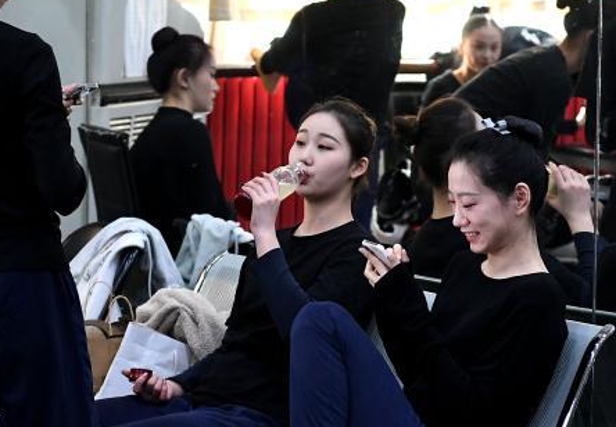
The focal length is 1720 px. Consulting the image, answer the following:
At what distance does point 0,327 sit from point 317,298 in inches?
33.1

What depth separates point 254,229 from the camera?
379 cm

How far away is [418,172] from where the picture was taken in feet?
15.5

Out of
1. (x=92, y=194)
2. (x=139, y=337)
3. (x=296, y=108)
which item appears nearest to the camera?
(x=139, y=337)

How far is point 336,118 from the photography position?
4.00m

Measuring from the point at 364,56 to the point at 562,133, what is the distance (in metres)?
0.85

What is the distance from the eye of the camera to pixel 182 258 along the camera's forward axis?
5213 mm

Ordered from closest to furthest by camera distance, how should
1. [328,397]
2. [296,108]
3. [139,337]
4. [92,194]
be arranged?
[328,397] → [139,337] → [296,108] → [92,194]

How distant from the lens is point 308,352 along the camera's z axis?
11.4ft

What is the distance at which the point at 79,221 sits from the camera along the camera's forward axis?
663cm

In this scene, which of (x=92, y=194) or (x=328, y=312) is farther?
(x=92, y=194)

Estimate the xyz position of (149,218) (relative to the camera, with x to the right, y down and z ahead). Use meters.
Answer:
(-0.52, 0.02, 5.64)

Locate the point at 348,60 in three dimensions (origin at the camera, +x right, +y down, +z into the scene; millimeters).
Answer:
(121, -451, 5095)

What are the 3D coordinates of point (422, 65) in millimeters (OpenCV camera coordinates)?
(321, -414, 4843)

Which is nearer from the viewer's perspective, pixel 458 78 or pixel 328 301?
pixel 328 301

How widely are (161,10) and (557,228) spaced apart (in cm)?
233

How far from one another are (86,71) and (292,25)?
5.30 feet

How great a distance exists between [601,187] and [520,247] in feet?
2.12

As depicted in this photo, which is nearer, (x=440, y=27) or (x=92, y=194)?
(x=440, y=27)

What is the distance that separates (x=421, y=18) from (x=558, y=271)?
106cm

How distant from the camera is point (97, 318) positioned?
4.74 meters

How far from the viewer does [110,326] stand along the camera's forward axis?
14.8 ft

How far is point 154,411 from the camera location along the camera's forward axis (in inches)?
158
